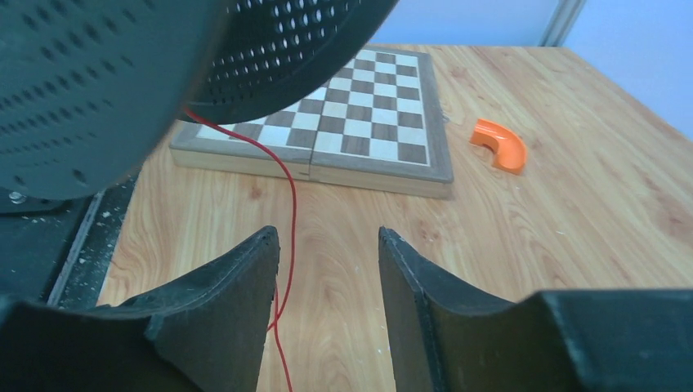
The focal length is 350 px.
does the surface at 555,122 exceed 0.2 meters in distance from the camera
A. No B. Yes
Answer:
B
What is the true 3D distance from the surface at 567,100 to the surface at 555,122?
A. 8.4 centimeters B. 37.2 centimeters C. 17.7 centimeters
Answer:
A
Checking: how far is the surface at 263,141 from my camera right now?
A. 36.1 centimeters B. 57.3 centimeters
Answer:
A
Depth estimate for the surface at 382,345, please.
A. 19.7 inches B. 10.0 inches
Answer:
B
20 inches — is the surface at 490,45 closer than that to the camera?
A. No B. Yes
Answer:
A
